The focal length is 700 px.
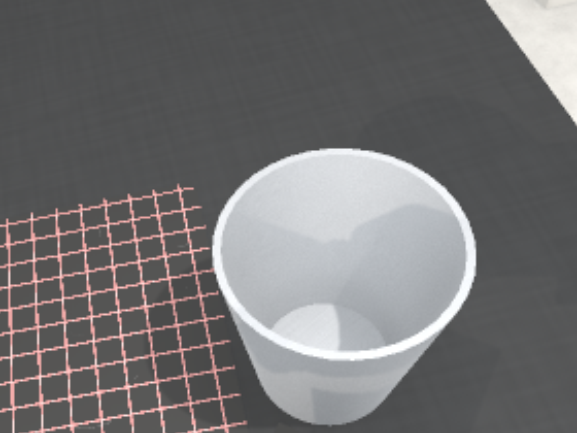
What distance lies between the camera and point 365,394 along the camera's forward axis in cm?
26.6

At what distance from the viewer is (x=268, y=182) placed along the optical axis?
273mm

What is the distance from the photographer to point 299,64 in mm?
444

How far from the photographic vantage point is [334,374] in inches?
9.33

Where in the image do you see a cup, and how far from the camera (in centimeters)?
[341,277], 32.3 centimeters

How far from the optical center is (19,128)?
0.414 m

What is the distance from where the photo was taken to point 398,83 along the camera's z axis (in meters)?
0.433
